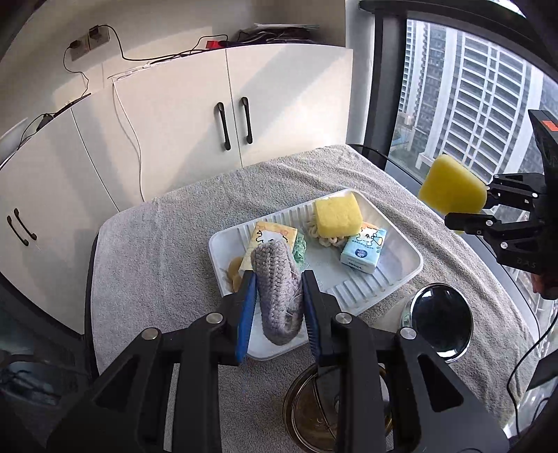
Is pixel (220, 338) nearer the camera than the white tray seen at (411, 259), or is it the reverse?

Of pixel (220, 338) and the white tray seen at (411, 259), the one in front from the camera's view is pixel (220, 338).

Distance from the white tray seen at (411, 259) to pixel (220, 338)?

Measured point to point, pixel (220, 338) and the white tray seen at (411, 259) are 30.6 cm apart.

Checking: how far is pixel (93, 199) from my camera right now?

The distance between the lens and pixel (93, 199) is 41.7 cm.

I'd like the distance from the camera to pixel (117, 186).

From the lens, pixel (117, 186) is about 43.9 cm away.

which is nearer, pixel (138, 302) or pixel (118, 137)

Of pixel (138, 302) and pixel (118, 137), the one in front from the camera's view is pixel (138, 302).

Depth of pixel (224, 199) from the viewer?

In this image, the depth of pixel (224, 199) is roughly 42.0 cm.

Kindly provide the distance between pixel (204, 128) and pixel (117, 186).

A straight line from pixel (204, 128) to pixel (117, 186) would be 27.4 cm long.

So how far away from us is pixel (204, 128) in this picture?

The camera is separated from pixel (204, 128) by 46.7 cm.

